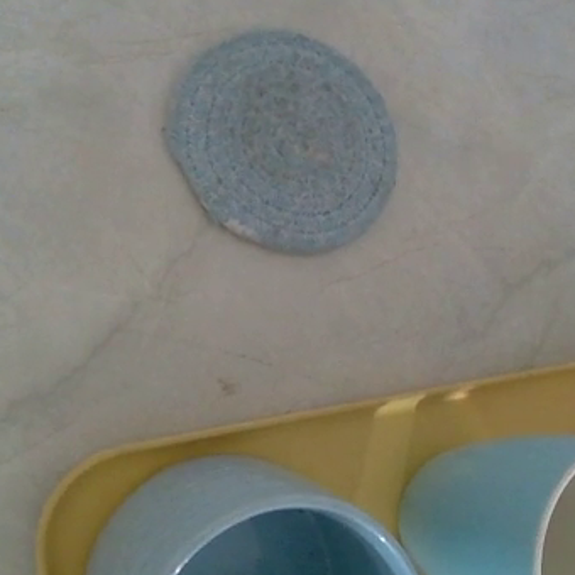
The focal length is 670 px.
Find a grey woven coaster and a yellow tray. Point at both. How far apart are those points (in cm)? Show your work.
Grey woven coaster: pixel (281, 141), depth ≈ 29.7 cm
Yellow tray: pixel (514, 408), depth ≈ 32.2 cm
Difference in the image plane ≈ 16.7 cm
Depth difference = 32.2 - 29.7 = 2.5 cm
Straight-line distance = √(difference in the image plane² + depth difference²) = √(16.7² + 2.5²) = 16.9 cm
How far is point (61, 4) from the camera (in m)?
0.28
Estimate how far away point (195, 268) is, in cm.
28.1
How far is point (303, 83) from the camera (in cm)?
30.5
